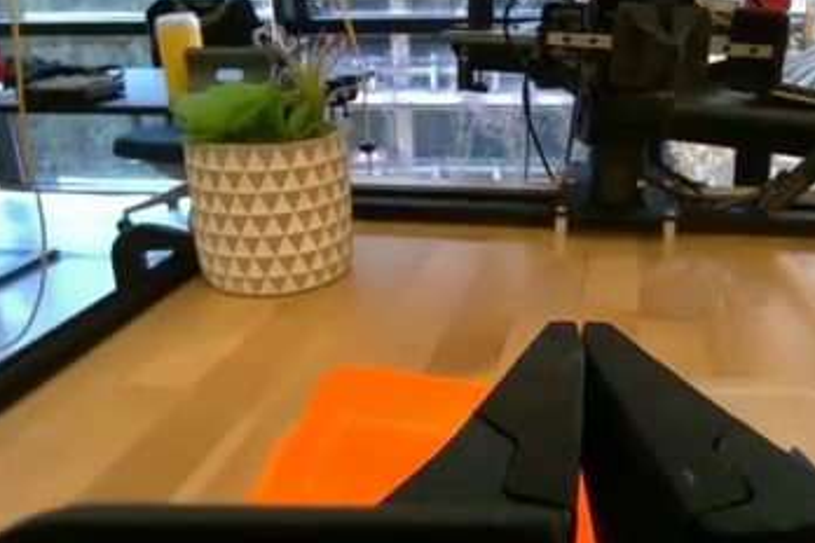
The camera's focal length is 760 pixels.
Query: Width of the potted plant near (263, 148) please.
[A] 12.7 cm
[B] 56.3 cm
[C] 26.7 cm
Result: A
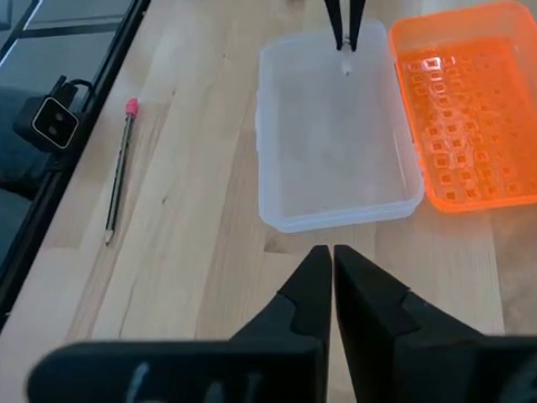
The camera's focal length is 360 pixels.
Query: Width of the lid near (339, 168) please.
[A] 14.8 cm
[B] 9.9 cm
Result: A
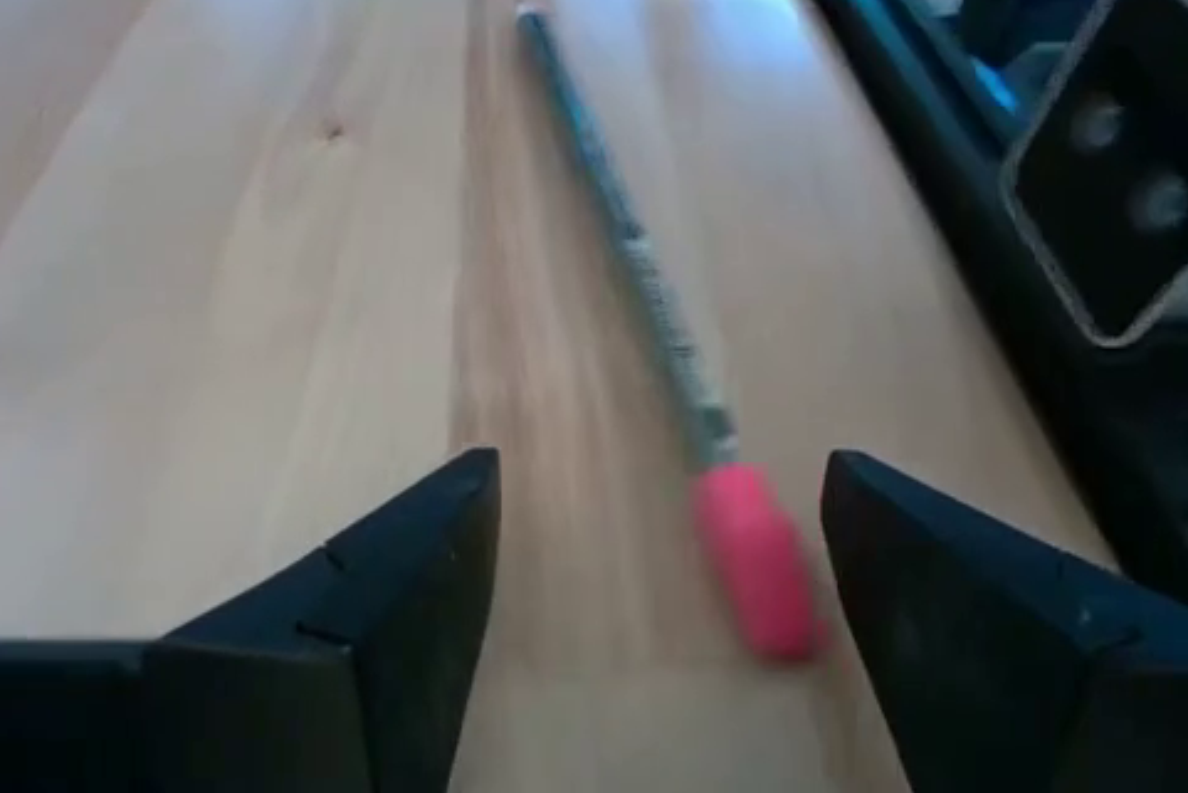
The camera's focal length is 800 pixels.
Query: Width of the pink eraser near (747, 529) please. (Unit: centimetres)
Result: 1.1 cm
